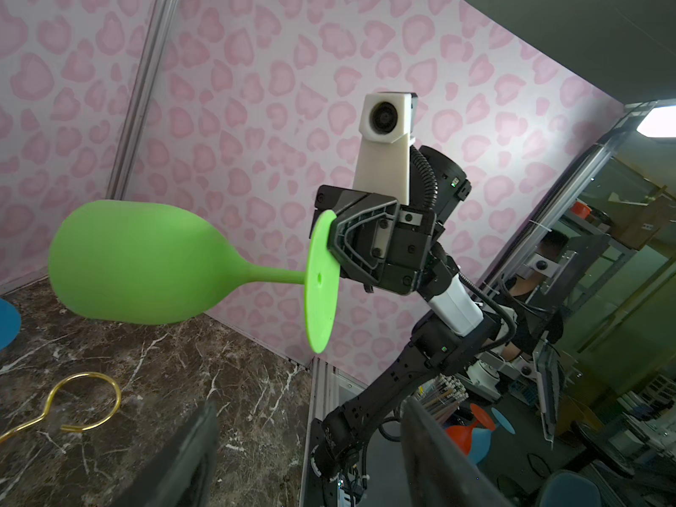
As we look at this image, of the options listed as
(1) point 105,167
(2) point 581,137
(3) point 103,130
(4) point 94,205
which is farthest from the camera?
(2) point 581,137

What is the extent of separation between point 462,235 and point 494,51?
0.403m

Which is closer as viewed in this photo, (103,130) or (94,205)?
(94,205)

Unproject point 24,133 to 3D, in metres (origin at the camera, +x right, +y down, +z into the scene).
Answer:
(-0.567, -0.203, 0.452)

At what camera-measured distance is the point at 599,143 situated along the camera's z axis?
0.715m

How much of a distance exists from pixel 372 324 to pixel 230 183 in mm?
575

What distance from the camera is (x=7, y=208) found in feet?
1.569

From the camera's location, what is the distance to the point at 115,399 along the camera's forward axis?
1.598ft

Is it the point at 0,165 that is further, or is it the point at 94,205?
the point at 0,165

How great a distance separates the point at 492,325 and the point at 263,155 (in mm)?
625

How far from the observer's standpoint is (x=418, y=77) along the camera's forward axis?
698 millimetres

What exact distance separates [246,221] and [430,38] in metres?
0.616

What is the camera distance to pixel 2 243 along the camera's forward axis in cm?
49.8

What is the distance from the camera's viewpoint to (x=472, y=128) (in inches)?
28.83

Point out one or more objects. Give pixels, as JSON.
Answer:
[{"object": "green wine glass", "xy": [132, 263]}]

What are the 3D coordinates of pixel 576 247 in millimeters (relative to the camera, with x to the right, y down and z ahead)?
(551, -13, 729)

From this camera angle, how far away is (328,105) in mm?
710

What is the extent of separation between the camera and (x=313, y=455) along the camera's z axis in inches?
23.83
